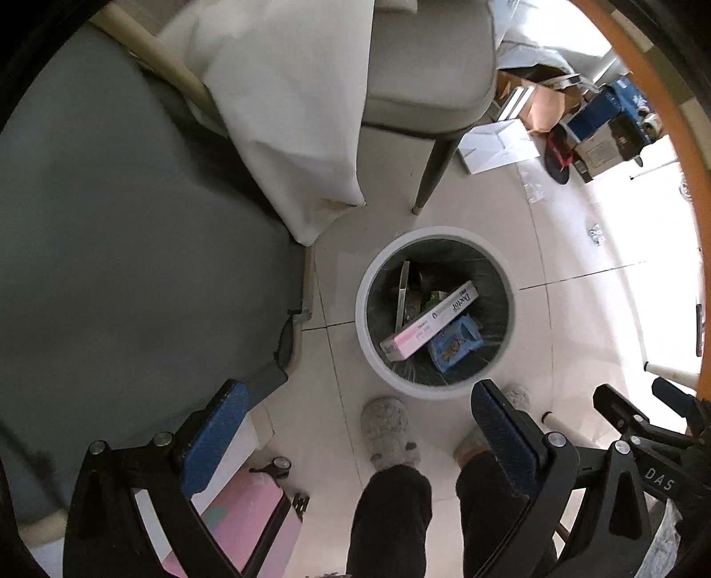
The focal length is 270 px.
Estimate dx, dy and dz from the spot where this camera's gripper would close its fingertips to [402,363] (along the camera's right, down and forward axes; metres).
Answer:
(0.068, 0.061, 0.294)

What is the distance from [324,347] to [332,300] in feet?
0.372

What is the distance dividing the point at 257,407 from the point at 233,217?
1.672 feet

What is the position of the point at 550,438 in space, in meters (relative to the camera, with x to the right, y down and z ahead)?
(0.061, 0.043, 0.064)

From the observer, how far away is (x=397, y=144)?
2.024 feet

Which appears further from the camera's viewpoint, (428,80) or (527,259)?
(527,259)

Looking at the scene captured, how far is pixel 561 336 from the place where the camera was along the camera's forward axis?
60.4cm

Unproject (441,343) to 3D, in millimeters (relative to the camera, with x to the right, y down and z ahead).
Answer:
(136, 67, 445)

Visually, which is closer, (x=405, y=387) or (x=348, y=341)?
(x=405, y=387)

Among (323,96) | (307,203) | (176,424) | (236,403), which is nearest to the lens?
(236,403)

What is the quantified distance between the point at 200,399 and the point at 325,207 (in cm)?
39.9

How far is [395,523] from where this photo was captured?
366 millimetres

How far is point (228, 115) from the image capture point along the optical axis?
206 millimetres

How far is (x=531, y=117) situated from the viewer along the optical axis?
52.3cm

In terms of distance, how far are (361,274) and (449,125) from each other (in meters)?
0.436

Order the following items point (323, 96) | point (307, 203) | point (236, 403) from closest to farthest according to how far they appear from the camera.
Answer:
1. point (236, 403)
2. point (323, 96)
3. point (307, 203)

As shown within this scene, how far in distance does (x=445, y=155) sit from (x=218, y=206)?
0.301 meters

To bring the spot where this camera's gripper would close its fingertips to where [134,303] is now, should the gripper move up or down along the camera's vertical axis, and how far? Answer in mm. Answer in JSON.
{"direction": "up", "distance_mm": 35}

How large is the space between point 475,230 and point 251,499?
83.2cm

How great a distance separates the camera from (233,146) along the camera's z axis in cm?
28.7

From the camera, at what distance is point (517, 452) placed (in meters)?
0.068

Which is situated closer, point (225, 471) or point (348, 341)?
point (225, 471)

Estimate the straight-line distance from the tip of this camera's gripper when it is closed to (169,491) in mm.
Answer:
100

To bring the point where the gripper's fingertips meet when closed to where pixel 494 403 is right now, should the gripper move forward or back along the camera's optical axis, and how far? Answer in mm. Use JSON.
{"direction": "back", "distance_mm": 42}

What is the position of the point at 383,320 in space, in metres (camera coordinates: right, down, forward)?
(0.039, 0.029, 0.448)

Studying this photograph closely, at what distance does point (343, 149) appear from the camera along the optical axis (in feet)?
0.836

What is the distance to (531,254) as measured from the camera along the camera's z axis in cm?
60.2
